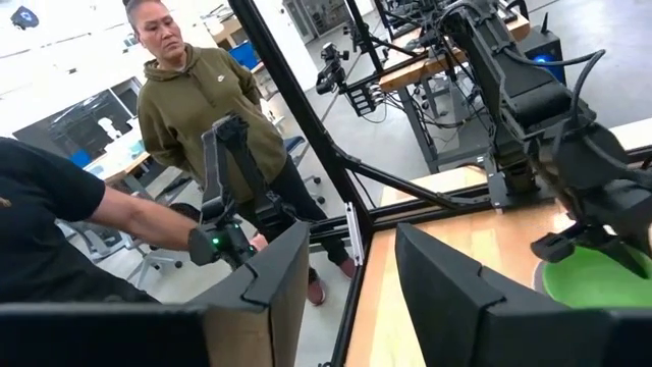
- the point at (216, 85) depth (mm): 1390
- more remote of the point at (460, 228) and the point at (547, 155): point at (460, 228)
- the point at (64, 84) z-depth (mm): 3653
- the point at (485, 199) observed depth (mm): 727
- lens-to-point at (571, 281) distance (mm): 472
